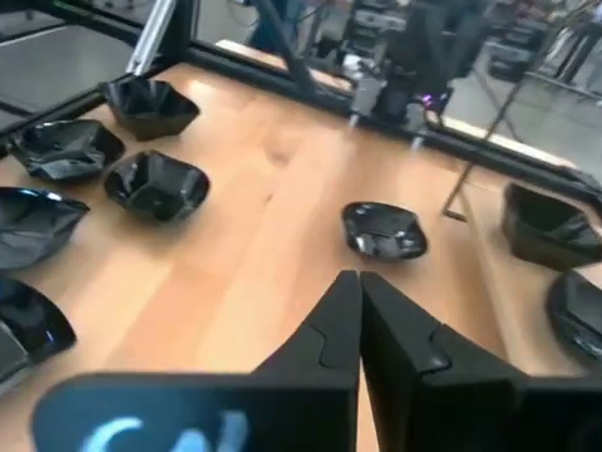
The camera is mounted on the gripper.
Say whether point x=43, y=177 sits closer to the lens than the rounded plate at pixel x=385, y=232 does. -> Yes.
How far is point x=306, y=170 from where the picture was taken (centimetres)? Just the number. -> 49.4
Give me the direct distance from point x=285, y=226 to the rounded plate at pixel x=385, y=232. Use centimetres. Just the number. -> 10.0
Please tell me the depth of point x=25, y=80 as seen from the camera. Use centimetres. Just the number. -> 195.3
